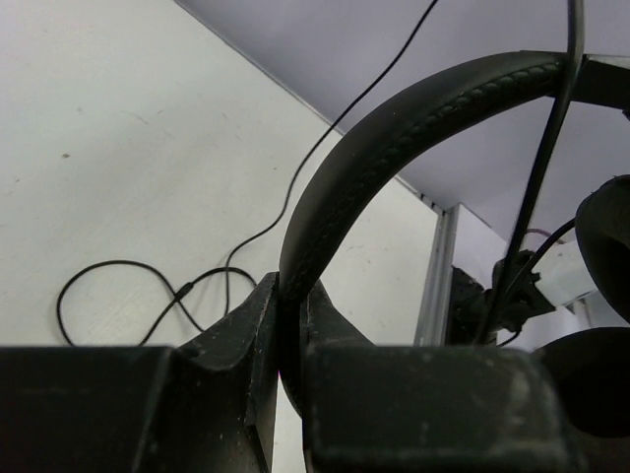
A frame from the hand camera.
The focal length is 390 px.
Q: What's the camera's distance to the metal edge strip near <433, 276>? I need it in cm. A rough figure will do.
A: 64 cm
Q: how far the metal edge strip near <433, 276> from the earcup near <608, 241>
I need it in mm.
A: 524 mm
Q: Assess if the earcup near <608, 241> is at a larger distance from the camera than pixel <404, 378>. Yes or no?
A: yes
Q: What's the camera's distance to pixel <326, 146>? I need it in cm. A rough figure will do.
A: 68 cm
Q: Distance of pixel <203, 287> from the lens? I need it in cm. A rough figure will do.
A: 42 cm
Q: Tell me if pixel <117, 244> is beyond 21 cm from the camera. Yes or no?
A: yes
